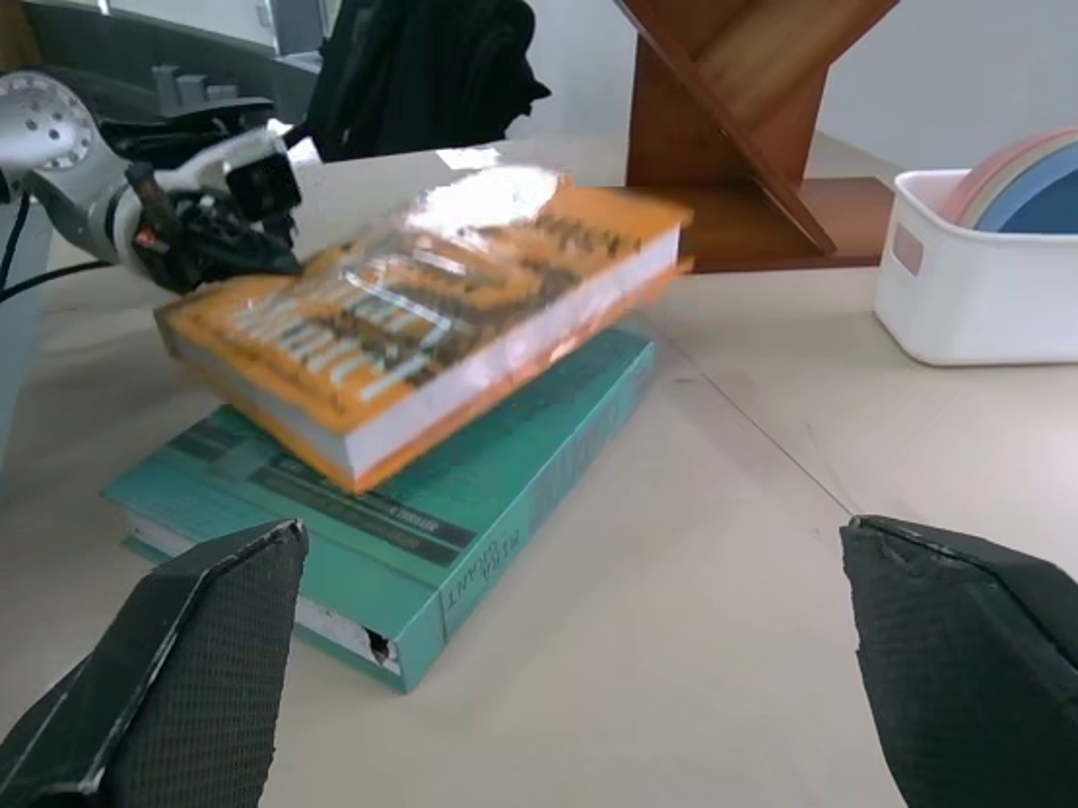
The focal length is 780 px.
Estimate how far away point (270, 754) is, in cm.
8.7
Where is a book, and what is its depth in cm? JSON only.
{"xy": [420, 321], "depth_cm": 35.1}
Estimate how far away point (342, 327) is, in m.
0.355
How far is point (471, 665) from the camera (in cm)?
30.1
